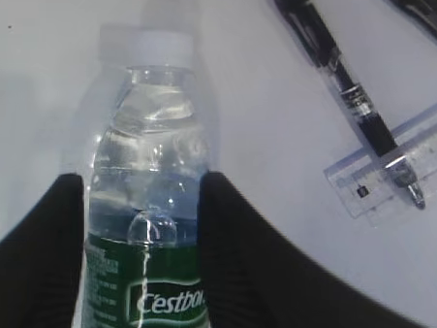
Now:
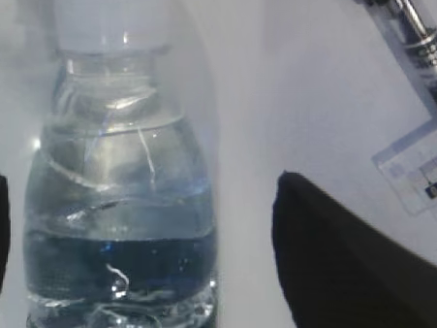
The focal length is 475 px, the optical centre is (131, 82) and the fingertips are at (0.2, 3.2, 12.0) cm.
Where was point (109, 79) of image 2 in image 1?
[155, 85]
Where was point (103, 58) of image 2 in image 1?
[152, 71]
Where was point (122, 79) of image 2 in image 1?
[163, 86]
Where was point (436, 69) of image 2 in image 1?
[360, 108]
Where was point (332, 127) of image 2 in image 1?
[296, 145]
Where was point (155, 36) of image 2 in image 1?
[184, 62]
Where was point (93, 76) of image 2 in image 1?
[144, 85]
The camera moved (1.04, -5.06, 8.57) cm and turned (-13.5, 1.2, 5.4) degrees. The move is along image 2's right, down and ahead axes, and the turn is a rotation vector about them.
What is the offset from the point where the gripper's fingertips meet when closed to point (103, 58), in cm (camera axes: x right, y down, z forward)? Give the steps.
Match in image 1: (152, 71)
Lens distortion: small
Without the rotation = (152, 71) rotated by (13.5, -1.2, -5.4) degrees = (136, -45)
Parallax in y = -45 - 58 = -103 px
Pixels from centre = -45 - 82 = -127 px
Depth = (focal length · move down - pixels from centre · move ahead) / parallax = (475 · (-5.06) - (-127) · 8.57) / (-103) = (-2403.5 - (-1088.39)) / (-103) = -1315.11 / (-103) = 12.8 cm
Right of the camera = (x - centre x) · depth / focal length = (103 - 131) · 12.8 / 475 = -0.8 cm
Down from the camera = (y - centre y) · depth / focal length = (58 - 82) · 12.8 / 475 = -0.6 cm
Offset = (right, down, depth) - fingertips = (-0.8, -0.6, 12.8) - (0.2, 3.2, 12.0) = (-1.0, -3.8, 0.8) cm
Would closing now pinch that exact spot? no
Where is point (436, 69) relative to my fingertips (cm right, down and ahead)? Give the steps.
Match in image 1: (360, 108)
Lens distortion: small
Without the rotation = (360, 108) rotated by (13.5, -1.2, -5.4) degrees = (348, -26)
Parallax in y = -26 - 69 = -95 px
Pixels from centre = -26 - 82 = -108 px
Depth = (focal length · move down - pixels from centre · move ahead) / parallax = (475 · (-5.06) - (-108) · 8.57) / (-95) = (-2403.5 - (-925.56)) / (-95) = -1477.94 / (-95) = 15.6 cm
Right of the camera ≈ 9.9 cm
Down from the camera ≈ -0.4 cm
Offset = (right, down, depth) - fingertips = (9.9, -0.4, 15.6) - (0.2, 3.2, 12.0) = (9.7, -3.6, 3.6) cm
Would closing now pinch that exact spot? no
